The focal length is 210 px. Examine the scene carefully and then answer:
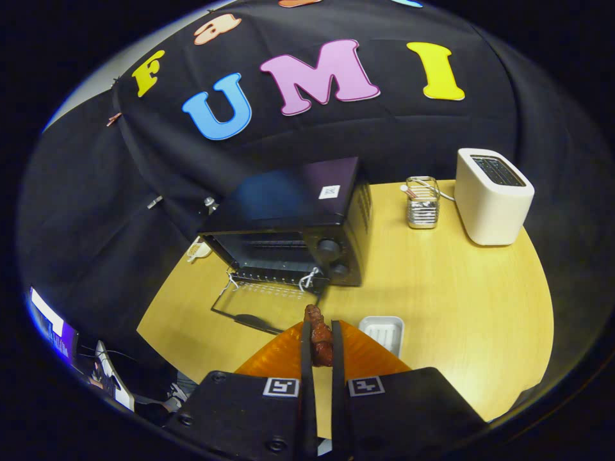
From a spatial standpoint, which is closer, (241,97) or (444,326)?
(444,326)

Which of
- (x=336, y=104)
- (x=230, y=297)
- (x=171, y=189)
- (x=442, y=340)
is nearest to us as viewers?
(x=442, y=340)

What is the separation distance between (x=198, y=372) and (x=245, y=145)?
926 mm

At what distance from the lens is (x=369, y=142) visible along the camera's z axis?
67.0cm

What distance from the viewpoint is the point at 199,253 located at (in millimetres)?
690

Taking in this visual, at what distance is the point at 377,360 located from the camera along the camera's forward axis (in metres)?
0.079

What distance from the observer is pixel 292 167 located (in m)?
0.500

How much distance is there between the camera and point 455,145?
56.2 cm

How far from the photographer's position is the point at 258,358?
0.086m

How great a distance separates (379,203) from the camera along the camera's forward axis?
57.2 centimetres

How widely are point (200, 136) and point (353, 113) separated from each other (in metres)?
0.687

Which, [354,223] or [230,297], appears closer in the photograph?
[354,223]

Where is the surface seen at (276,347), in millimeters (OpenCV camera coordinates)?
(-18, 75, 99)

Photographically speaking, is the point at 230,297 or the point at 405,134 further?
the point at 405,134

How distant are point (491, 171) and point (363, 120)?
47.6cm

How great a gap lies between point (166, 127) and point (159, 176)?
368 millimetres

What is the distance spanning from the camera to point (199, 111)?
2.254 feet

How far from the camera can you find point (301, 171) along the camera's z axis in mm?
456

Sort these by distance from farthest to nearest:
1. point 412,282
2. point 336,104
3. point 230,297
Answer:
point 336,104 > point 230,297 > point 412,282

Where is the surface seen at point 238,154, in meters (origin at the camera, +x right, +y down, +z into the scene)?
(-0.308, -0.386, 0.841)

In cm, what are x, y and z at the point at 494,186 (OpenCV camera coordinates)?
(32.2, -9.4, 24.8)

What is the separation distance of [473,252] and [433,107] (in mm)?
560

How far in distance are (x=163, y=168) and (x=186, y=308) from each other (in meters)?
0.937
